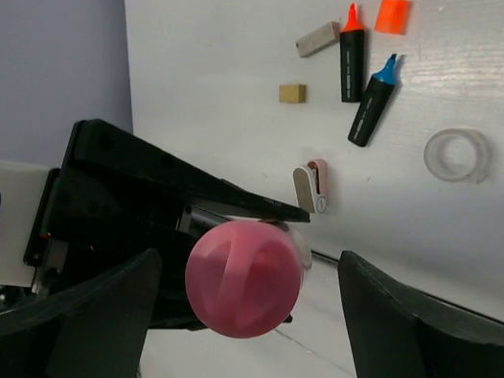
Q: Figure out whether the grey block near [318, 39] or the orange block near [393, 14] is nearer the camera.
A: The orange block.
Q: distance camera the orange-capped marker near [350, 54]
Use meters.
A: ~0.396 m.
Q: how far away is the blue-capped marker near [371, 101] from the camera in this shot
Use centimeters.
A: ~38.8 cm.
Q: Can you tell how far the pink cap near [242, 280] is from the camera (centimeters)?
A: ~13.0 cm.
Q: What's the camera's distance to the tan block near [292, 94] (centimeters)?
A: ~46.5 cm.
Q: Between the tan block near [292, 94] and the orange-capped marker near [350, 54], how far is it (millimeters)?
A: ~91 mm.
